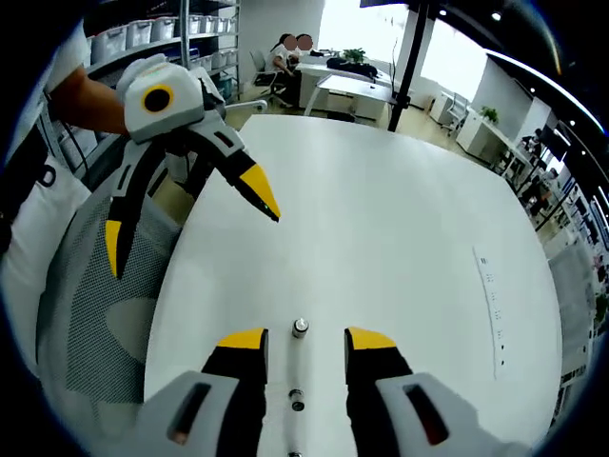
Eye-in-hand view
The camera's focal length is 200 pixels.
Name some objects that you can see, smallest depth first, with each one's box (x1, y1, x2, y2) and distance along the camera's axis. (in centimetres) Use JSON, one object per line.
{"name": "small silver metal cylinder", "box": [288, 389, 304, 412], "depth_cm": 16.9}
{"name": "small silver metal cylinder", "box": [292, 318, 309, 338], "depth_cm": 17.8}
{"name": "white desk", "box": [145, 115, 561, 456], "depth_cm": 32.7}
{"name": "white desk", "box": [296, 63, 391, 119], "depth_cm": 143.3}
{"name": "black bag", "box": [326, 57, 378, 79], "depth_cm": 145.9}
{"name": "office chair", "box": [250, 50, 284, 101], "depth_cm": 204.4}

